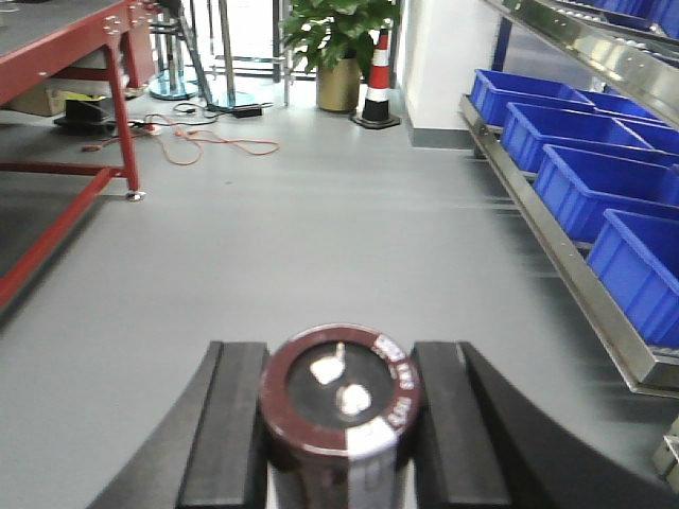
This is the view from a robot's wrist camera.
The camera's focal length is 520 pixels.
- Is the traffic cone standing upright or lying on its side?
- The traffic cone is standing upright.
- I'd like the distance from the camera to the spot at column 588, row 244.
- 1.53 m.
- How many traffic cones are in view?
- There is one traffic cone.
- What is the distance between the camera and the steel shelf near column 546, row 239?
- 1.62 m.
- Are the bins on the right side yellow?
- No, they are blue.
- At what distance from the camera does the spot near column 337, row 398 appear?
- 0.10 m.
